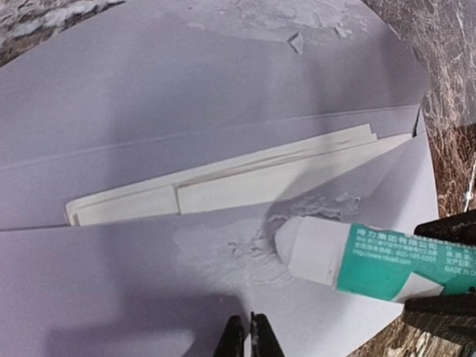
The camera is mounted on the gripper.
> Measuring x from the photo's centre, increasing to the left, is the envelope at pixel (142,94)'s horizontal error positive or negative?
Positive
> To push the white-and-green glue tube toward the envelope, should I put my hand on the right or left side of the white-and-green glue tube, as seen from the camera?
Right
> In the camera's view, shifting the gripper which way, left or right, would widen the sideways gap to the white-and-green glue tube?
Left
